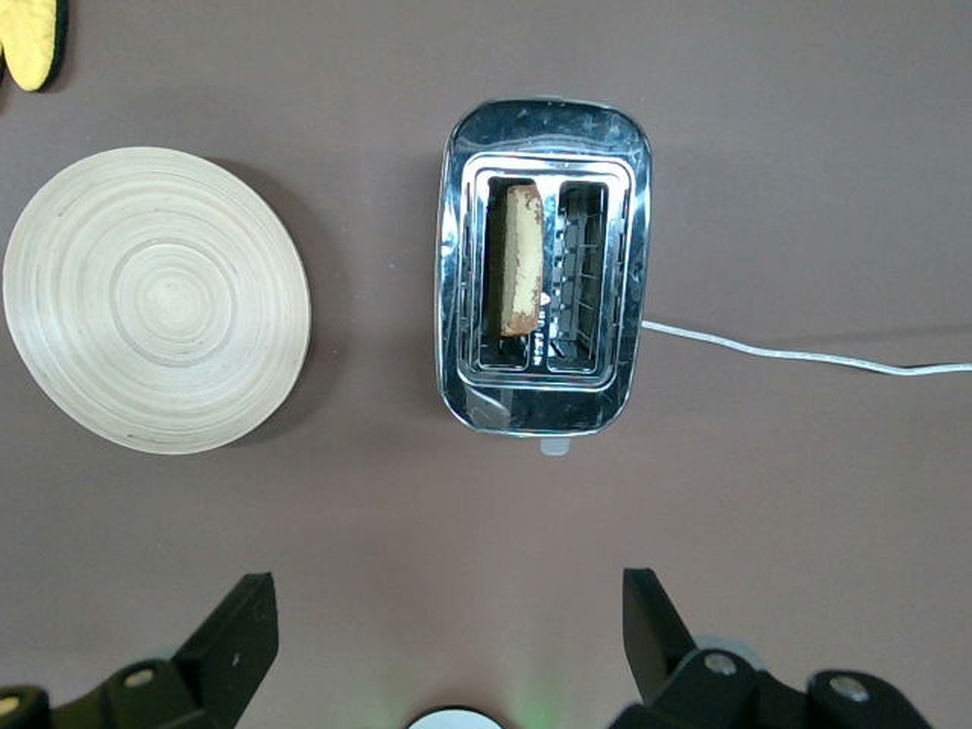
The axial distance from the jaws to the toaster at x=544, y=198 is 28 centimetres.
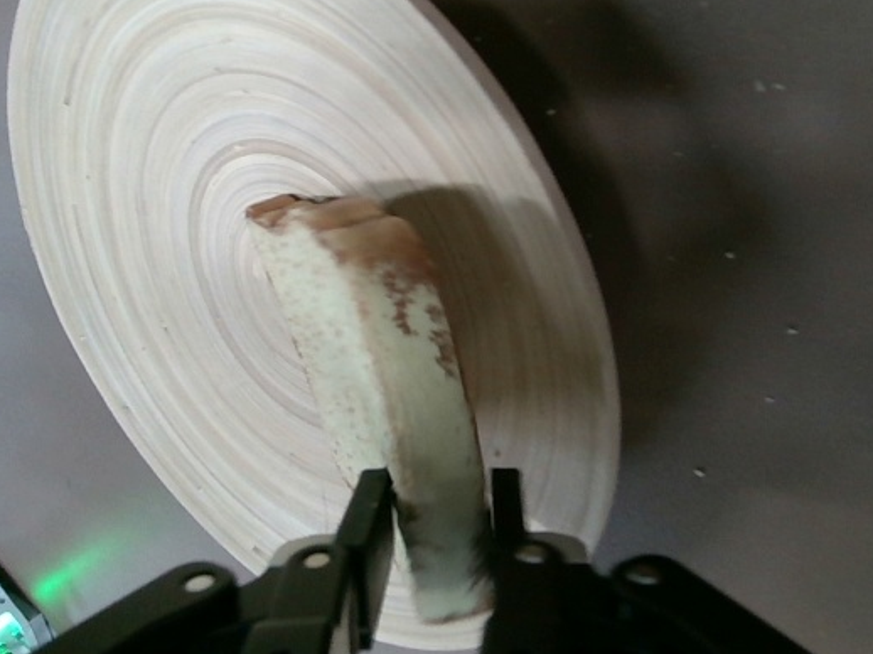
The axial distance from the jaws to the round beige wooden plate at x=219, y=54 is 8 centimetres.
